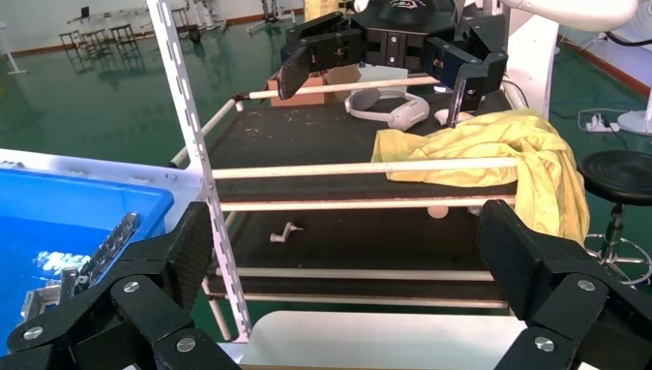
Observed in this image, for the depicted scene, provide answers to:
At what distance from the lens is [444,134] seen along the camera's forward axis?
1.20 metres

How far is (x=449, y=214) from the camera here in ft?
5.11

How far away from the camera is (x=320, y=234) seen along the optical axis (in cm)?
154.0

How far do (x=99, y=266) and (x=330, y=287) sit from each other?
3.045ft

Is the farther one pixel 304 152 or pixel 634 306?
pixel 304 152

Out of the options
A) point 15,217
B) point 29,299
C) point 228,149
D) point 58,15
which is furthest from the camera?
point 58,15

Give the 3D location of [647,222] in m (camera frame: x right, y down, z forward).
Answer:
(1.565, 0.182, 2.048)

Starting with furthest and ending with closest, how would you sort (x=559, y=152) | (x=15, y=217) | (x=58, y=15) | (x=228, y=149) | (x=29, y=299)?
(x=58, y=15), (x=228, y=149), (x=559, y=152), (x=15, y=217), (x=29, y=299)

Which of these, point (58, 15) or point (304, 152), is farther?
point (58, 15)

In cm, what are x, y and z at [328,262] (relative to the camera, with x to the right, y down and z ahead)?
(0.8, 25.8, 139.2)

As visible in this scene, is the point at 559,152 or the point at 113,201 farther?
the point at 559,152

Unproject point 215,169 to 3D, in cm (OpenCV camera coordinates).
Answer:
(-34.8, -5.0, 131.8)

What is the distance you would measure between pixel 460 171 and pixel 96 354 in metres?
1.05

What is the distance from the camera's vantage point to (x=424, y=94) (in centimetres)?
154.8

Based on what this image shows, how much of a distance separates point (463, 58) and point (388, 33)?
0.06 metres

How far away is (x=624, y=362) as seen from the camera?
0.324 feet

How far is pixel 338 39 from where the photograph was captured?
29.8 cm

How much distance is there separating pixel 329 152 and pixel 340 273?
381 mm

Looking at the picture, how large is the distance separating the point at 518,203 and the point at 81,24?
6.67 metres

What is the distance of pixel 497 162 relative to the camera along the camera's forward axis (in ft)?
3.36

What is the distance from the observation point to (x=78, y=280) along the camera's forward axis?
0.44 metres

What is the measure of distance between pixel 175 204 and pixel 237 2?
22.293 ft

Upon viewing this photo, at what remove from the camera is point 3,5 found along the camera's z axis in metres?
5.73
